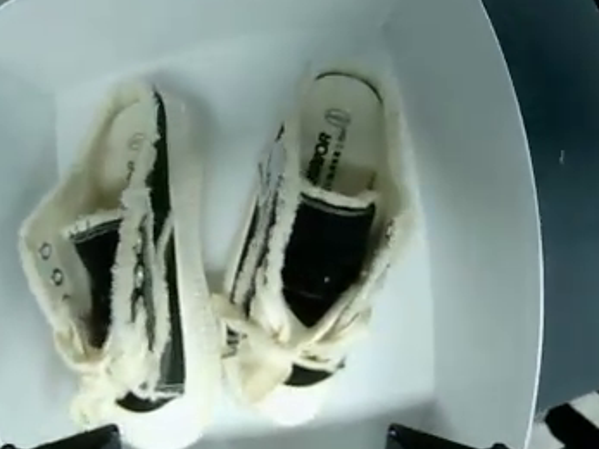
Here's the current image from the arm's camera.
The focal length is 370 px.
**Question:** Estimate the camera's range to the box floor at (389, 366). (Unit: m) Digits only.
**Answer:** 0.279

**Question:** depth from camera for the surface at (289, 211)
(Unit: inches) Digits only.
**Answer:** 7.0

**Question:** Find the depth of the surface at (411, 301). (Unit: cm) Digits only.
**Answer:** 28.2

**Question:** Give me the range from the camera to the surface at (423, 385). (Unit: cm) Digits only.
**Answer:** 28.1

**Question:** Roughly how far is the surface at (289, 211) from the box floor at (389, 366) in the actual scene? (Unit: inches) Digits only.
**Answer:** 7.0

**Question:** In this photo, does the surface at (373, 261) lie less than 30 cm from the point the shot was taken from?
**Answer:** yep

